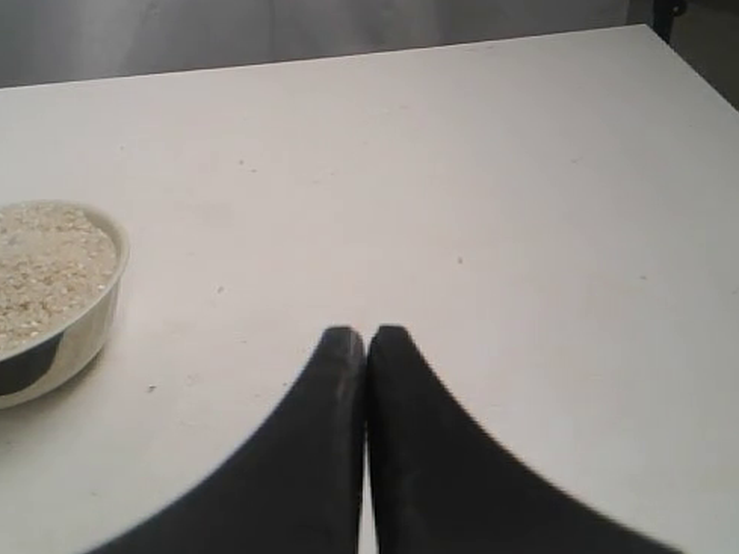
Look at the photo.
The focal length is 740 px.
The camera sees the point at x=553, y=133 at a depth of 53.3 centimeters.
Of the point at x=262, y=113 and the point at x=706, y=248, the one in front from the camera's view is the point at x=706, y=248.
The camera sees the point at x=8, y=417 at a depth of 35.2 centimeters.
